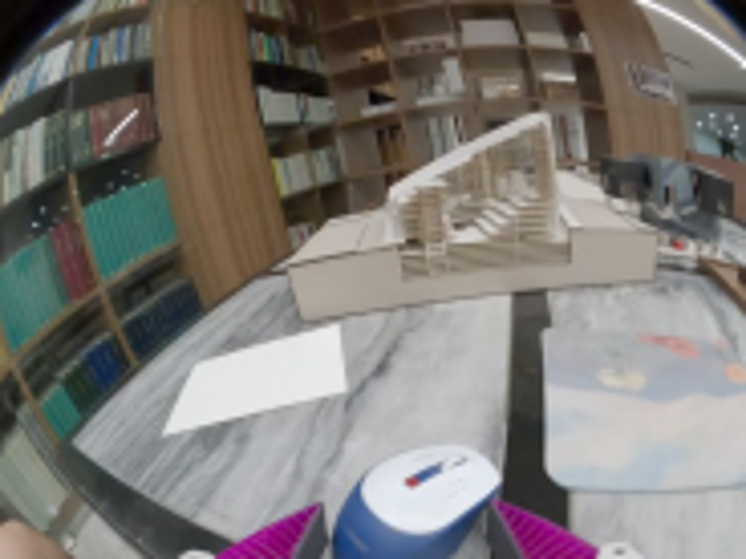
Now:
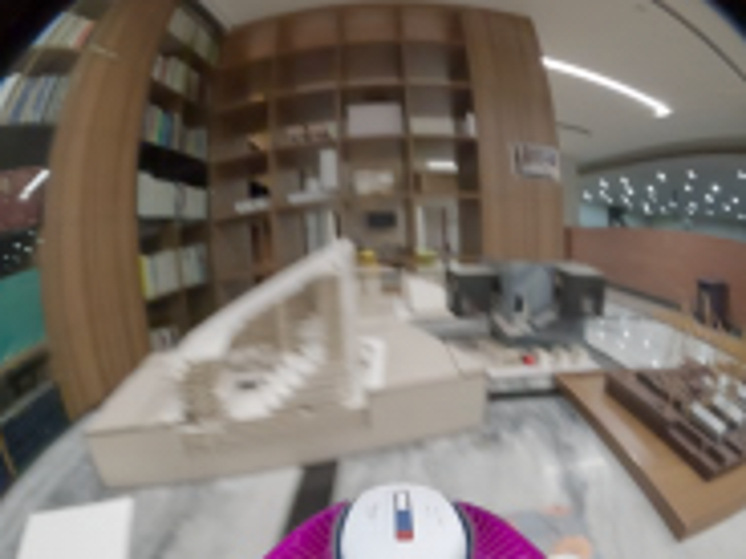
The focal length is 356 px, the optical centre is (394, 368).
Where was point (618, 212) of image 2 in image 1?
[728, 146]
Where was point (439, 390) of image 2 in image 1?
[624, 240]
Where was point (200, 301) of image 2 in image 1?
[334, 199]
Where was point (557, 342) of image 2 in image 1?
[699, 234]
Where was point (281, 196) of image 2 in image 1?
[408, 100]
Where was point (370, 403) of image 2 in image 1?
[572, 241]
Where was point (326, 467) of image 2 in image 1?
[536, 294]
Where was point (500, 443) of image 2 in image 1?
[669, 295]
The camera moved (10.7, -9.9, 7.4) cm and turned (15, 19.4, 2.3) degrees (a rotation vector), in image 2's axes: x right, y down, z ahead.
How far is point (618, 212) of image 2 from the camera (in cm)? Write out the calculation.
Match in image 1: (728, 146)
Lens distortion: too large to triangulate
Depth ≈ 667.5 cm
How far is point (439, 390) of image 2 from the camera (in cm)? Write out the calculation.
Match in image 1: (624, 240)
Lens distortion: too large to triangulate
Depth ≈ 44.7 cm
